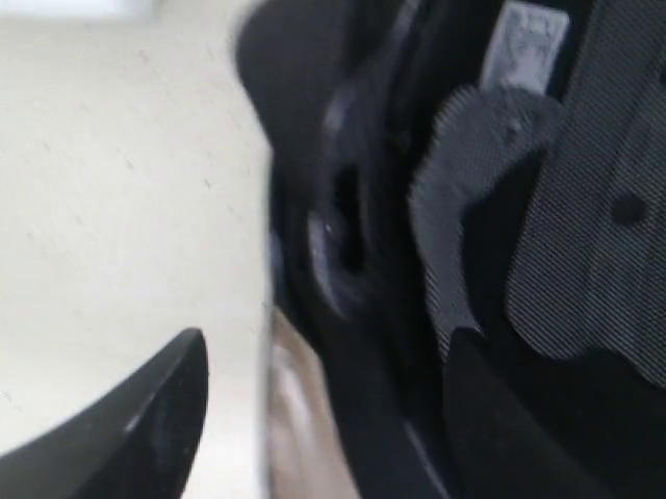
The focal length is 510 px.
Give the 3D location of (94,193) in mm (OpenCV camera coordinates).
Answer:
(-107, -16, 234)

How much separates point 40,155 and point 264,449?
17.0cm

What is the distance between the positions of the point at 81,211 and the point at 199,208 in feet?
0.175

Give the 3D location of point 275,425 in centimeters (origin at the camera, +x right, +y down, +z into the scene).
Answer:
(-2.6, 9.1, 23.8)

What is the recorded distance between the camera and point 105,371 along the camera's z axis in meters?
0.242

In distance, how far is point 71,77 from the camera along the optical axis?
0.751ft

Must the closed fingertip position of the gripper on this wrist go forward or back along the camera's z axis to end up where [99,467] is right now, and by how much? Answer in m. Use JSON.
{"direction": "back", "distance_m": 0.056}

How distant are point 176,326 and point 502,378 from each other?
179 mm

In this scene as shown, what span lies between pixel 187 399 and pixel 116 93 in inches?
6.81

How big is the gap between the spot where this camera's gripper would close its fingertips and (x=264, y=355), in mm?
126

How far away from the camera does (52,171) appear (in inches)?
9.18

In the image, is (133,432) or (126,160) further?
(126,160)

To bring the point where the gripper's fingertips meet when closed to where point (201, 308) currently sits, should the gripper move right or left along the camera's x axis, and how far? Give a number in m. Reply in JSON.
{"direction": "left", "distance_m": 0.060}

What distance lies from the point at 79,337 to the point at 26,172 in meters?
0.079

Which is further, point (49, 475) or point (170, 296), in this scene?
point (170, 296)

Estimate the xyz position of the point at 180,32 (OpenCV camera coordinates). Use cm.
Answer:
(-6.6, -8.6, 22.6)

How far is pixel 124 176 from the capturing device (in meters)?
0.233

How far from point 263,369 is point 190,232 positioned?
2.84 inches

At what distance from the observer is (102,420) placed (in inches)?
3.04

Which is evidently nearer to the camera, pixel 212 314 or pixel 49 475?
pixel 49 475

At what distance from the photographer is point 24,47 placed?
0.747ft

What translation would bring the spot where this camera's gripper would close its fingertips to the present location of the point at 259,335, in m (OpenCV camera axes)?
(-0.033, 0.017, 0.118)

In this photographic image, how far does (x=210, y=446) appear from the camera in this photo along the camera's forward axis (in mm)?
244

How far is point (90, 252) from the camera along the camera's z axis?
237 mm

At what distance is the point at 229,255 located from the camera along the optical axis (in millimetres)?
236
